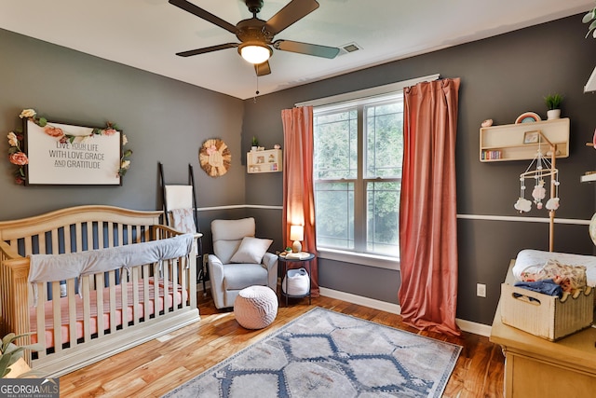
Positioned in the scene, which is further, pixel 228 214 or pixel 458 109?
pixel 228 214

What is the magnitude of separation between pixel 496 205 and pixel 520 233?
283 millimetres

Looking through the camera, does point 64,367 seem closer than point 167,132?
Yes

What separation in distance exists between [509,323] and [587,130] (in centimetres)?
203

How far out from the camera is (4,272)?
212cm

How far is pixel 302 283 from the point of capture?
342cm

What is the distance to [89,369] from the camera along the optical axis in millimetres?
2246

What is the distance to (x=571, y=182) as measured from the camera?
2.32 metres

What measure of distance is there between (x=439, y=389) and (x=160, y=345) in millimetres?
2214

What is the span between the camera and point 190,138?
3836 millimetres

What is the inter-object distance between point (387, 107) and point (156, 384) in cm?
322

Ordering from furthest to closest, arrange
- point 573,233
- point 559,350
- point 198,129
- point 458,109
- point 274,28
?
point 198,129
point 458,109
point 573,233
point 274,28
point 559,350

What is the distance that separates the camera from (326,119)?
3736 mm

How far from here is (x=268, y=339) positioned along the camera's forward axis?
267 cm

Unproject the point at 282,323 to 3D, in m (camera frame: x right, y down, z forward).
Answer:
(-0.15, 1.24, 2.99)

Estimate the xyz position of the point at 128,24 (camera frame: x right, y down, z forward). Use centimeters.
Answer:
(-134, -138, 240)

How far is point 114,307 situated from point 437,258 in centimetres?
285

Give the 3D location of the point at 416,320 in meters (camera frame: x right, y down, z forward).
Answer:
(1.15, 1.18, 2.93)

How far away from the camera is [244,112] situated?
451cm

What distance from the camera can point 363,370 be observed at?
222 cm

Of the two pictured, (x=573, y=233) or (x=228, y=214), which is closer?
(x=573, y=233)

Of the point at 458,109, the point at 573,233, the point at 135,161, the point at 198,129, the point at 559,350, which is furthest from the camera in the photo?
the point at 198,129

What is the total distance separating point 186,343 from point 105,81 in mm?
2664
